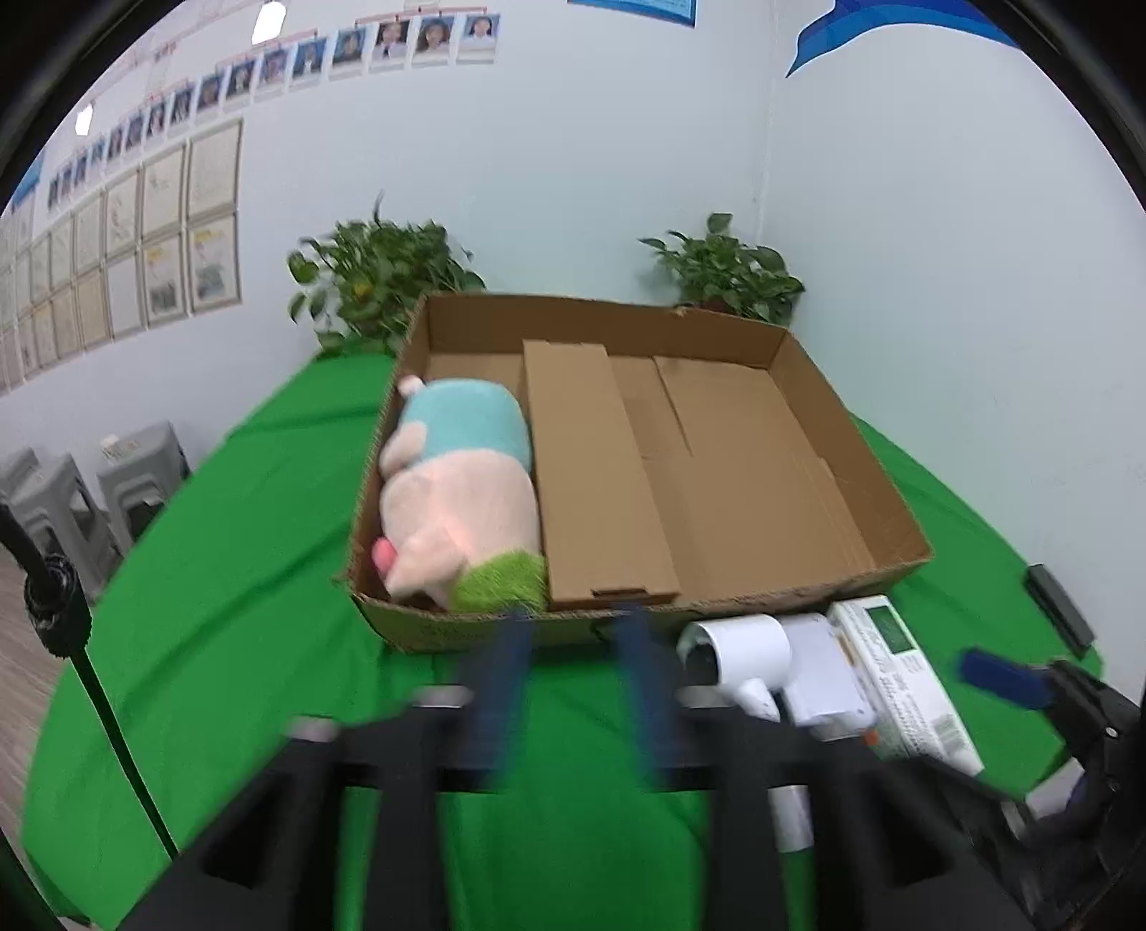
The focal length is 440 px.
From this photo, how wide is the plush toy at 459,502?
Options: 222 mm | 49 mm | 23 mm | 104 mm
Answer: 104 mm
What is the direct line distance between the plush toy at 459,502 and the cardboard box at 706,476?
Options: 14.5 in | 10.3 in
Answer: 10.3 in
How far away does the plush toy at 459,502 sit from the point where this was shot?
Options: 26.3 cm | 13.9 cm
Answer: 26.3 cm
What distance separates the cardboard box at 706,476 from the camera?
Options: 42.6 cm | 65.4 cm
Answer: 42.6 cm
